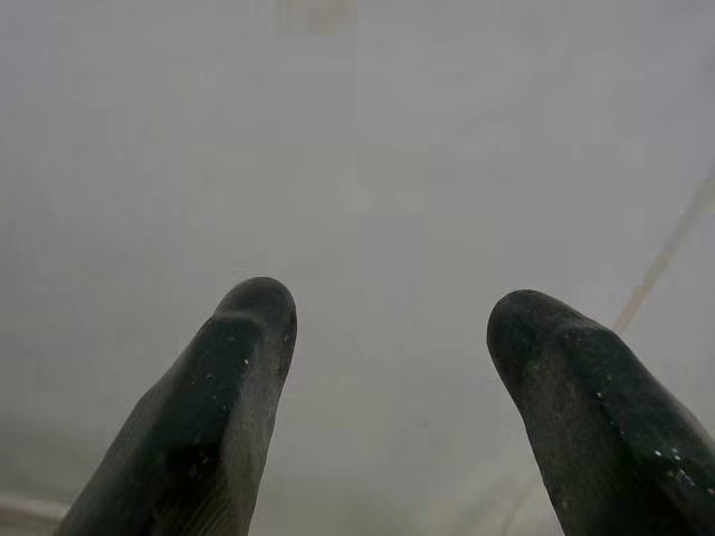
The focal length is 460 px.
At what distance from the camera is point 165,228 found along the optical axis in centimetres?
32.8

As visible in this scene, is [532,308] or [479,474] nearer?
[532,308]

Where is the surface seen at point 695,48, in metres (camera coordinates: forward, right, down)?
(0.211, 0.156, -0.103)

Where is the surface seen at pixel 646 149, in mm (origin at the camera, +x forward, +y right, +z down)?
(244, 154, -65)

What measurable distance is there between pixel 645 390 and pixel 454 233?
23.7cm

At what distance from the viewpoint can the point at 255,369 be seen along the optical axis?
0.223 feet

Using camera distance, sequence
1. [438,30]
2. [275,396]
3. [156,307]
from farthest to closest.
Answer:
[156,307]
[438,30]
[275,396]

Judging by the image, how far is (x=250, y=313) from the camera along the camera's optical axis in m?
0.081

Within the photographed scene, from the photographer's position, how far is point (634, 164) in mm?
251

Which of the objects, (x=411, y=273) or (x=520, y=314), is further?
(x=411, y=273)

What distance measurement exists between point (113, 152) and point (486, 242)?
250 mm

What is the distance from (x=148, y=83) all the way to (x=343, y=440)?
0.361 meters

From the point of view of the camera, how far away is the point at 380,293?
0.334 metres

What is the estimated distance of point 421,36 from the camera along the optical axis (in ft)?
0.741

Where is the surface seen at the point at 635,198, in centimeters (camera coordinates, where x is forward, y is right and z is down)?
(26.3, 15.9, -4.1)

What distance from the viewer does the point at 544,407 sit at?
0.079m

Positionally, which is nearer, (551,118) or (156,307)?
(551,118)

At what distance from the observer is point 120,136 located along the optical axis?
28.6 cm

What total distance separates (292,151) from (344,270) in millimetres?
94

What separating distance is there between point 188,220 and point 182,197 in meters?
0.019

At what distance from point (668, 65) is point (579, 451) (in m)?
0.228

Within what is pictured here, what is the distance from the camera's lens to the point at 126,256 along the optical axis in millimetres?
351

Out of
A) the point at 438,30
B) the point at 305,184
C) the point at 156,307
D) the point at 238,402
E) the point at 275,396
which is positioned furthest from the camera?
the point at 156,307
